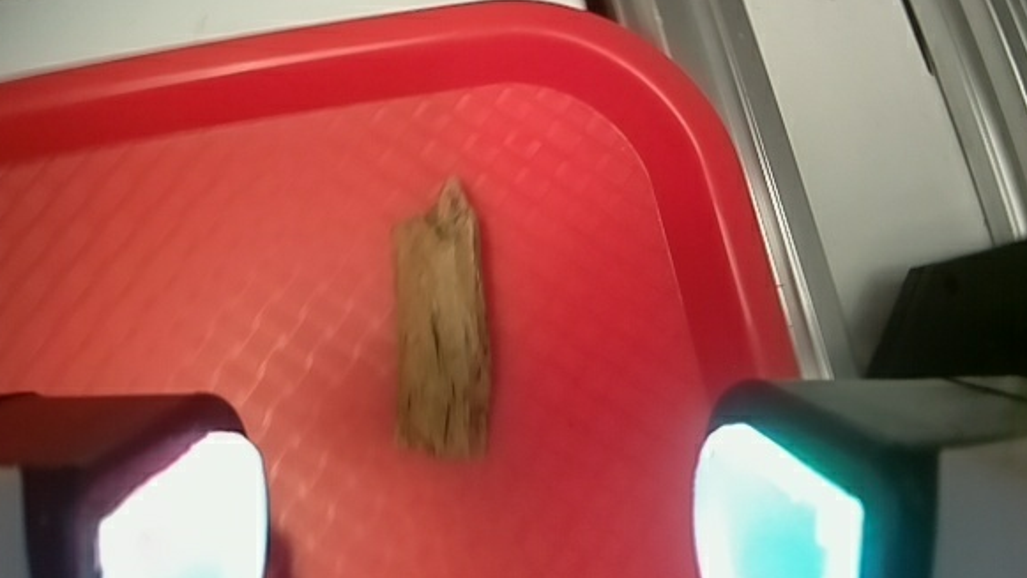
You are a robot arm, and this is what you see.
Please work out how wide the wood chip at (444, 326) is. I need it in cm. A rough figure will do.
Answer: 2
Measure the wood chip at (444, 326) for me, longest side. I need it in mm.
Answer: 62
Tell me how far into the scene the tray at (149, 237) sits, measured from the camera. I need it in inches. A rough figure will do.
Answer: 6
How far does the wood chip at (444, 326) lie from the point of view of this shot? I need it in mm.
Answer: 134
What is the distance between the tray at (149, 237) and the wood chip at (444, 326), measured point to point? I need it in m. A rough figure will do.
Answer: 0.08
